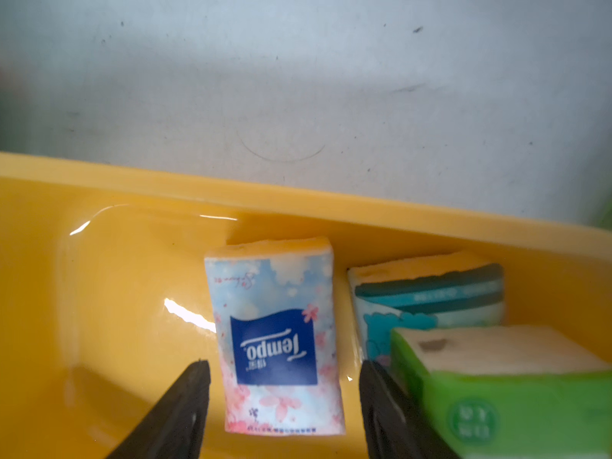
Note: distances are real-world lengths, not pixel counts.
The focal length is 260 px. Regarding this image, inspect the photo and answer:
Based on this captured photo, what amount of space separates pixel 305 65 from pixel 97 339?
16.7cm

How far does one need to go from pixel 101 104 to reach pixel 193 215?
0.210 ft

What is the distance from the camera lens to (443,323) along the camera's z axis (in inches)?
3.78

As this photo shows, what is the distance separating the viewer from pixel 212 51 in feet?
0.360

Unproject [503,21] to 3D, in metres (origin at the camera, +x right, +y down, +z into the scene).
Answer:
(0.078, -0.077, 0.109)

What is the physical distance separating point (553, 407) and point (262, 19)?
154 mm

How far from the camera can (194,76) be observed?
111 mm

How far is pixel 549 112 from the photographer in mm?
114

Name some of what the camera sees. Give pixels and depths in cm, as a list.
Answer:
- storage box (47, 277): 12.0 cm
- Tempo packet (273, 337): 9.5 cm

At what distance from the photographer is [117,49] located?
109 mm

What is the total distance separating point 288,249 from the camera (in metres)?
0.094

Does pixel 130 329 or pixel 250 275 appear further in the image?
pixel 130 329

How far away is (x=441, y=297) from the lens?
0.315ft

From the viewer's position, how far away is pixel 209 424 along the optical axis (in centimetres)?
13.5

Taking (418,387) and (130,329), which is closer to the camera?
(418,387)

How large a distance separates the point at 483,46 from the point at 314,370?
13.7cm

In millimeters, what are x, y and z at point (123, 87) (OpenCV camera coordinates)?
(-84, -61, 112)
